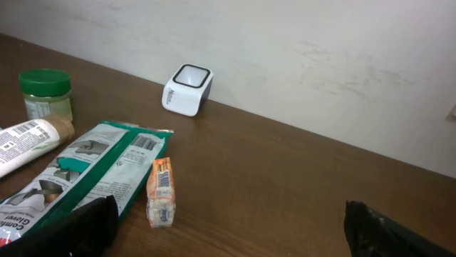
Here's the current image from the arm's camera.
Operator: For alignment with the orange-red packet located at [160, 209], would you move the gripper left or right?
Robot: left
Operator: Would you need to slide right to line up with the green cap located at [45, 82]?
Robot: No.
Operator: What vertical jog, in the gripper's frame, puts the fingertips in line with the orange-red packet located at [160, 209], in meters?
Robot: down by 0.121
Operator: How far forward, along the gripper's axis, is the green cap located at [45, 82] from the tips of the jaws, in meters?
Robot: 0.280
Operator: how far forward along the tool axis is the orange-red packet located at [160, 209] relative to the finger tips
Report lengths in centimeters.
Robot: 12.7
